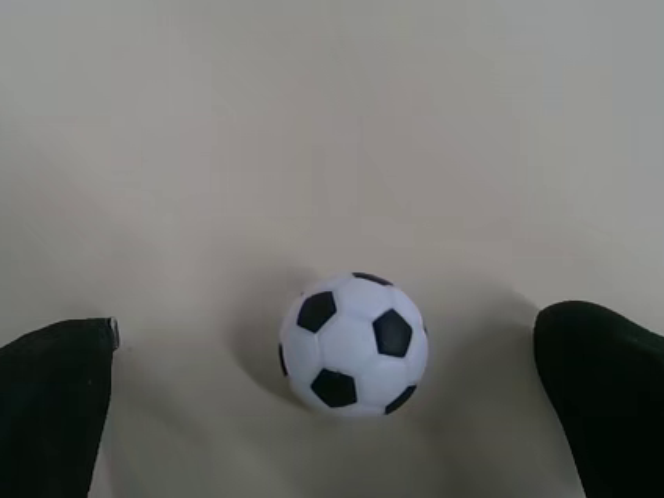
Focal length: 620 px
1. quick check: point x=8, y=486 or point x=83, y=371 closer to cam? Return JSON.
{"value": "point x=8, y=486"}
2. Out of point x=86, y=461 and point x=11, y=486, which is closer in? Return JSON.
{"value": "point x=11, y=486"}
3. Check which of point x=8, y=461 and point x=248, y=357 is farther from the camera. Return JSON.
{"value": "point x=248, y=357"}
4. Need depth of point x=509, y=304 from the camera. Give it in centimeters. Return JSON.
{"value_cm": 10.4}
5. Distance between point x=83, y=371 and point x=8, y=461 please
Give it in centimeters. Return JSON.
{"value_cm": 2.3}
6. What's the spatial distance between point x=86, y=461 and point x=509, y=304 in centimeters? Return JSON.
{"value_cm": 6.9}
